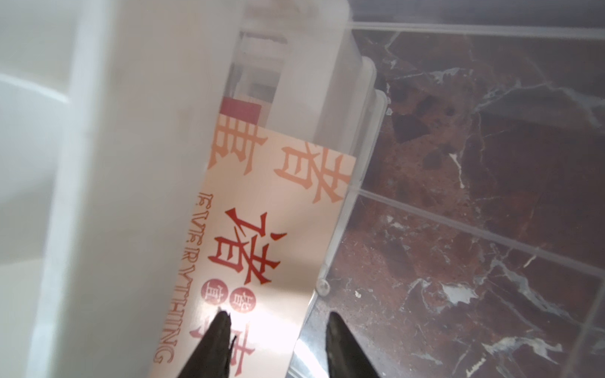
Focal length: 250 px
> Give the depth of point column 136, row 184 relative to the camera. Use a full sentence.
The distance between the lens and point column 136, row 184 is 1.9 in.
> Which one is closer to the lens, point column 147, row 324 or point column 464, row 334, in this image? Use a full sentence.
For point column 147, row 324 versus point column 464, row 334, closer to the camera is point column 147, row 324.
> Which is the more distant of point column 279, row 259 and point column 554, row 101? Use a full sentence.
Of point column 279, row 259 and point column 554, row 101, the camera is farther from point column 554, row 101.
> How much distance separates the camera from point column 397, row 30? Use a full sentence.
Looking through the camera, point column 397, row 30 is about 9.1 in away.
